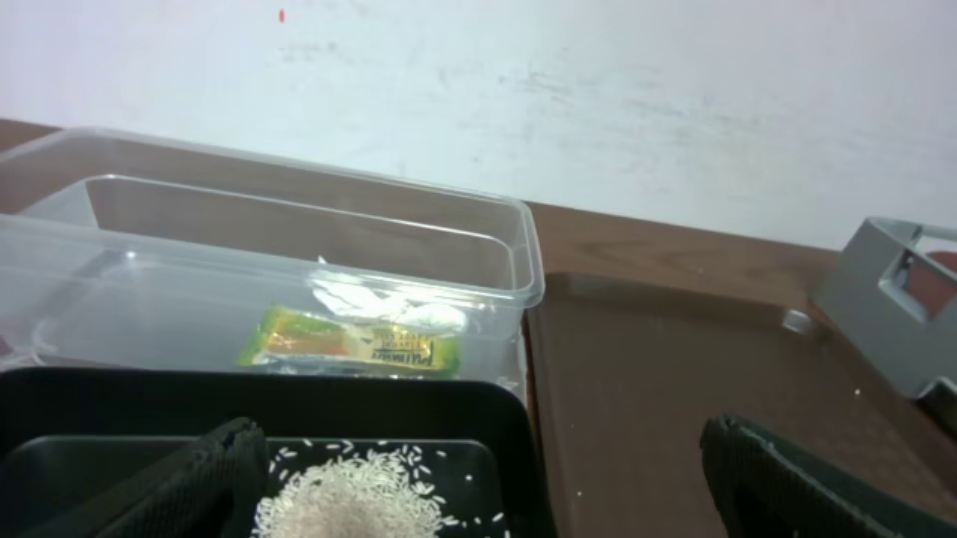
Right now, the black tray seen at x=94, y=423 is two hundred sixty millimetres from the gripper tips.
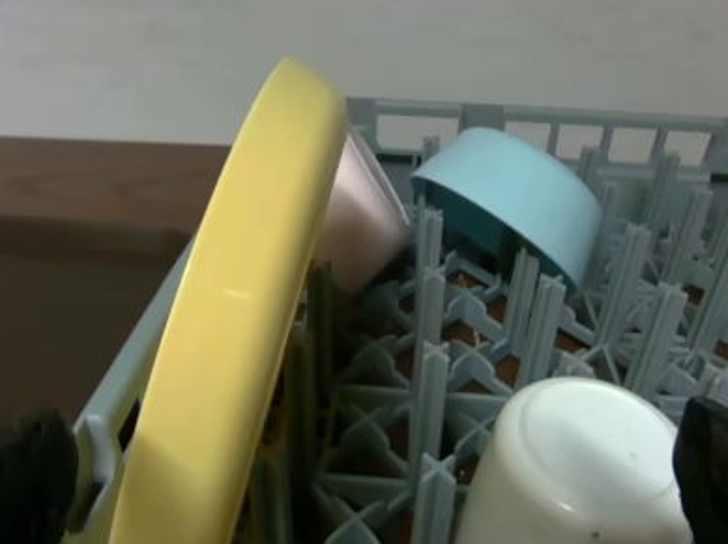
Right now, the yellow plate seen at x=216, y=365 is forty-seven millimetres from the gripper tips.
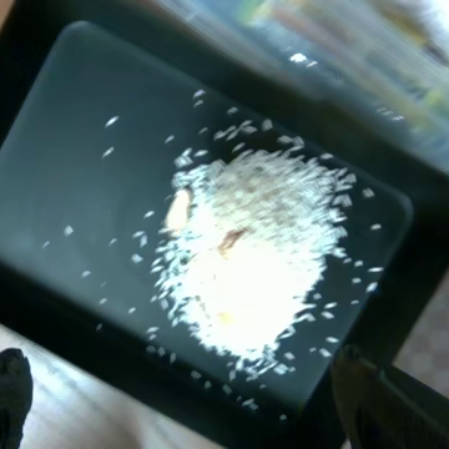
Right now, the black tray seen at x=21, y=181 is one hundred ninety-nine millimetres from the gripper tips.
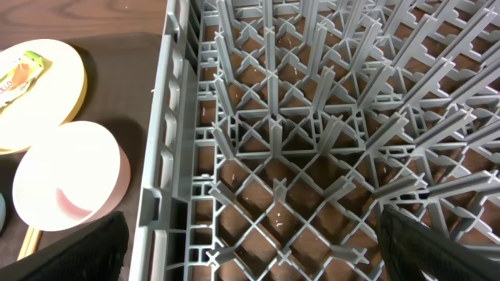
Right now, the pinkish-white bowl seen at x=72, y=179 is three hundred five millimetres from the gripper tips.
